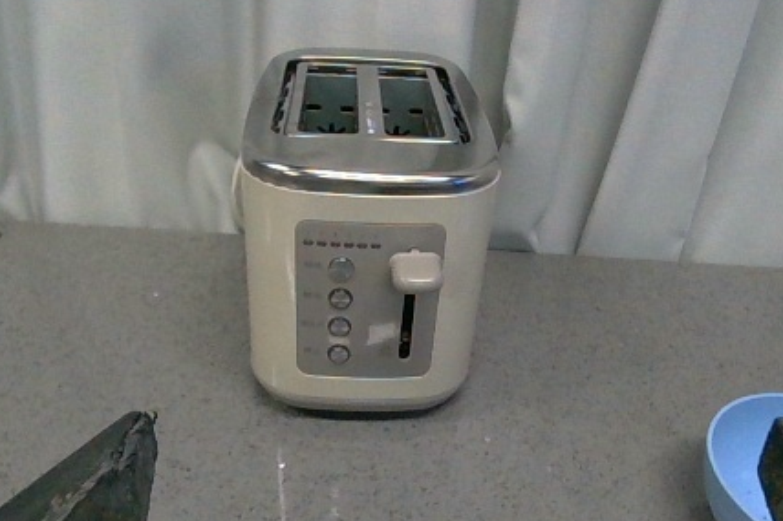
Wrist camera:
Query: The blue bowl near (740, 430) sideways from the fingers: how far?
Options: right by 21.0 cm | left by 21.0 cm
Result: right by 21.0 cm
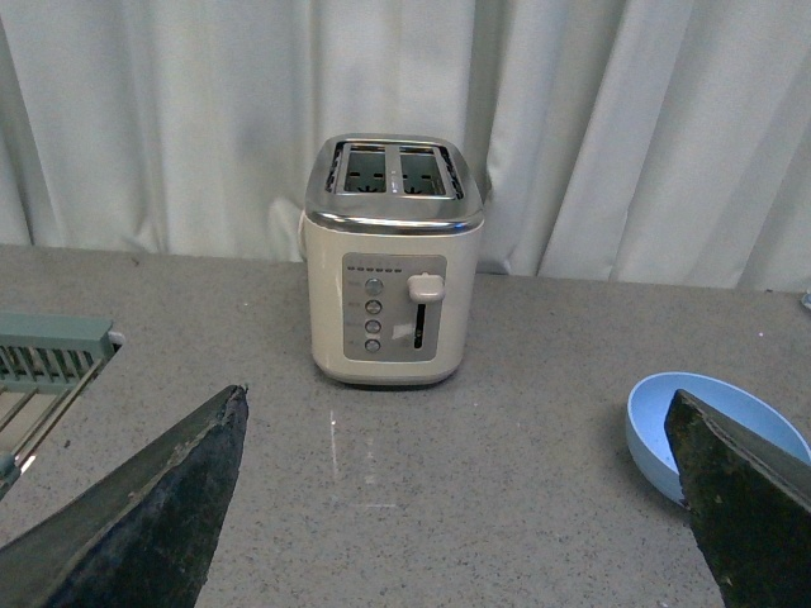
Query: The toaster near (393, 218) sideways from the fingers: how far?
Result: left by 1.9 cm
